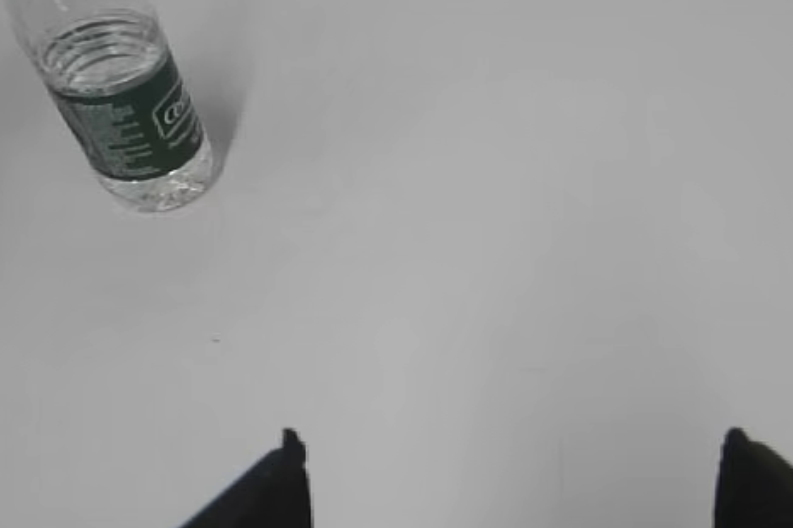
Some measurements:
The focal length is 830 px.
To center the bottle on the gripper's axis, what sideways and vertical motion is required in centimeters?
left: 17.2; up: 1.1

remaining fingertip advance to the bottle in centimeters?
29.9

